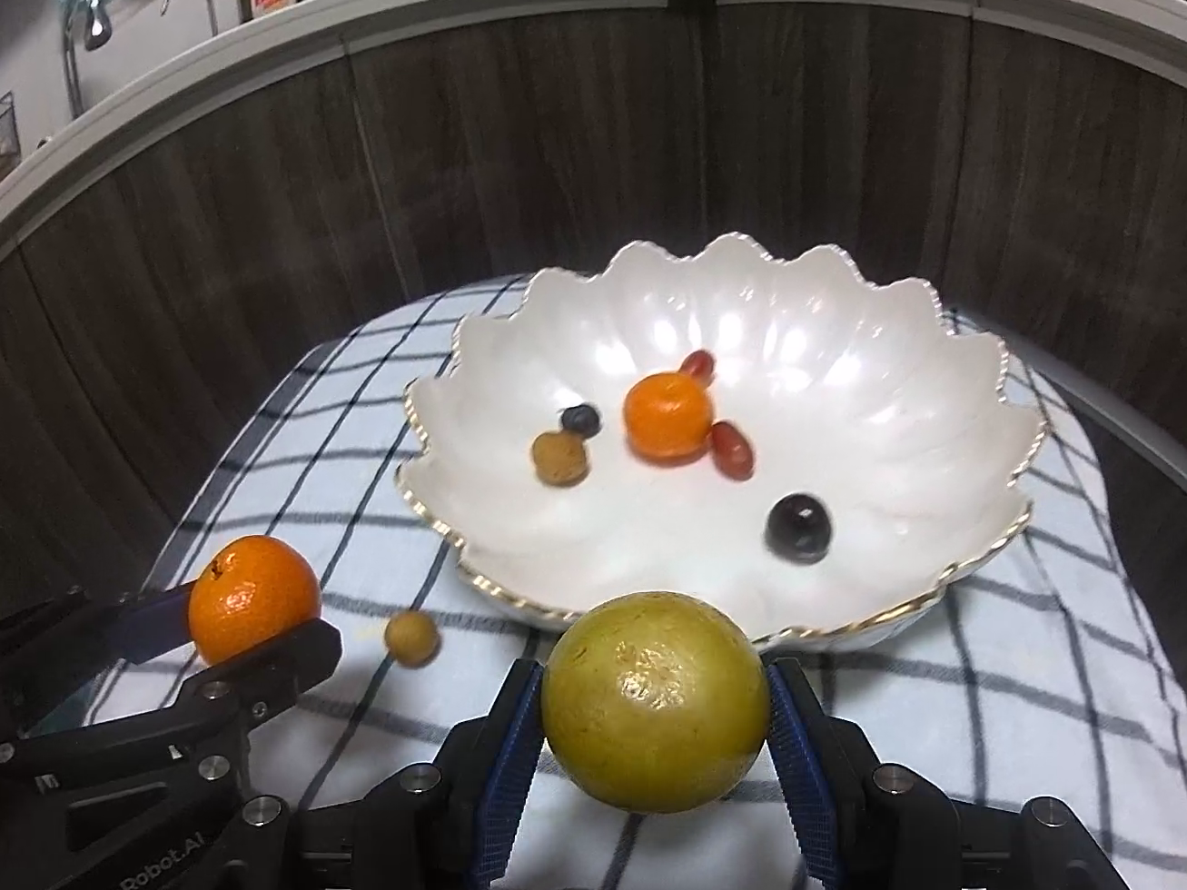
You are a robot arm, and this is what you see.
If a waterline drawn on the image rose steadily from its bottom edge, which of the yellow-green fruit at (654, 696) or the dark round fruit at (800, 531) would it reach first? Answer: the yellow-green fruit
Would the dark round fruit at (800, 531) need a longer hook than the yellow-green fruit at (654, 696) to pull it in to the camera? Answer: yes
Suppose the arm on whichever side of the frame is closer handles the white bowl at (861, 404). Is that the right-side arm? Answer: yes
